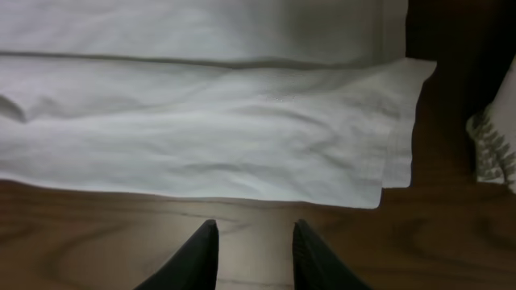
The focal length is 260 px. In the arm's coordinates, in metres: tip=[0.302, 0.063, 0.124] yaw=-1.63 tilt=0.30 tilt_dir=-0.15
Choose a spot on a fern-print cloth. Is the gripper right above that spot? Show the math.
Fern-print cloth: pixel (492, 125)
Where the gripper would land: (252, 164)
Gap right in the image ≈ 0.178 m
Gap up in the image ≈ 0.037 m
Image right, in the arm's axes = (cos(yaw), sin(yaw)) = (cos(-1.63), sin(-1.63)) = (-0.059, -0.998)
Image up, in the arm's axes = (-sin(yaw), cos(yaw)) = (0.998, -0.059)
Move = gap right × image right + gap up × image up = 0.178 × (-0.059, -0.998) + 0.037 × (0.998, -0.059) = (0.026, -0.180) m
New position = tip + move = (0.302, 0.063) + (0.026, -0.180) = (0.328, -0.117) m
Distance to move = √(0.026² + (-0.180)²) = 0.182 m
Lined up (within 0.02 m)? 0.182 ≥ 0.02, so no
